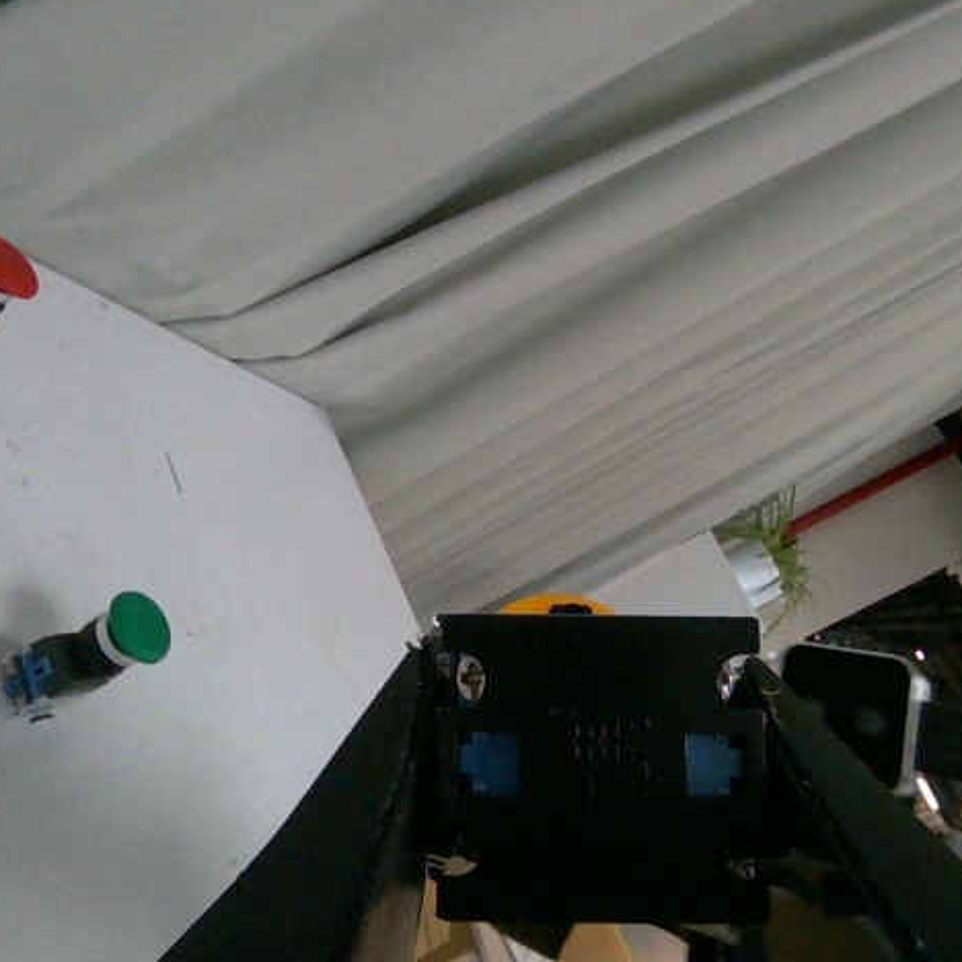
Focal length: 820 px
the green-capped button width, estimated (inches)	1.2
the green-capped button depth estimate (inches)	15.5
